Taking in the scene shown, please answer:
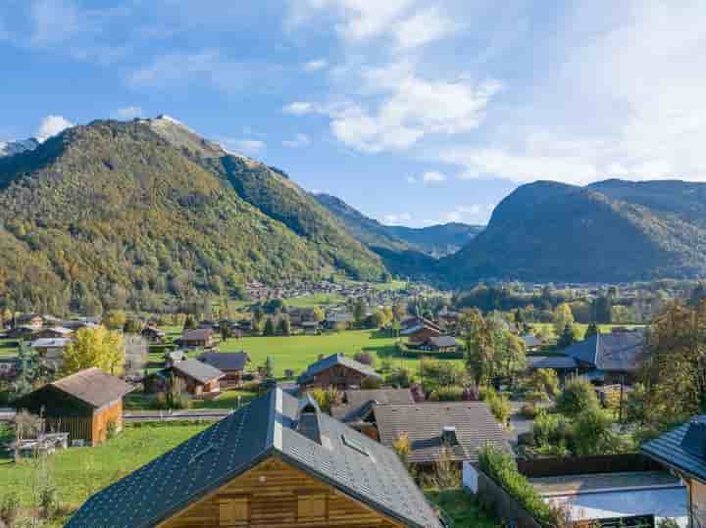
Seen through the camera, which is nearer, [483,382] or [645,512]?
[645,512]

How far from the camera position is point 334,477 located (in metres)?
10.8

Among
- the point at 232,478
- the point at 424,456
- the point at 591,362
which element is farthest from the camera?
the point at 591,362

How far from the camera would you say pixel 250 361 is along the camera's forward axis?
71.3m

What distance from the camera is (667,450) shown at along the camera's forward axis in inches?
471

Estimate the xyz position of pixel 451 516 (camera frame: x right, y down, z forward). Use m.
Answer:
(3.53, 9.06, 18.70)

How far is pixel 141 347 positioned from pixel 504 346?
44.1 metres

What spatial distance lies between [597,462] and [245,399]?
3642 centimetres

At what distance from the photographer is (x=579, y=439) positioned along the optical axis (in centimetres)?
2673

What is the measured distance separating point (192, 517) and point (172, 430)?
30063 millimetres

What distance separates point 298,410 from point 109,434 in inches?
1137

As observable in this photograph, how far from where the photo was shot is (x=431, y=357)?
252 feet

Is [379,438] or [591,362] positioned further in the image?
[591,362]

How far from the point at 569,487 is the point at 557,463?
1.54 metres

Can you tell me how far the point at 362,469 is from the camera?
12.8 m

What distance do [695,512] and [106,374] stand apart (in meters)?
41.3

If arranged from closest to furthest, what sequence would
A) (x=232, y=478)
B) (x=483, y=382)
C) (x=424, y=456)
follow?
(x=232, y=478) < (x=424, y=456) < (x=483, y=382)

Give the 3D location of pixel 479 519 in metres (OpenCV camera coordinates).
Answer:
(4.43, 8.94, 18.23)

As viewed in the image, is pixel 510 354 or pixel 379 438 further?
pixel 510 354

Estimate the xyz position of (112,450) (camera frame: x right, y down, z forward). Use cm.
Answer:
(-1523, 1179, 3303)

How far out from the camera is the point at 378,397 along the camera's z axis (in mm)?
37844

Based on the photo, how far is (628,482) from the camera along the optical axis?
21.8 meters

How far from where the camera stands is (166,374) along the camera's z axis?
5372cm
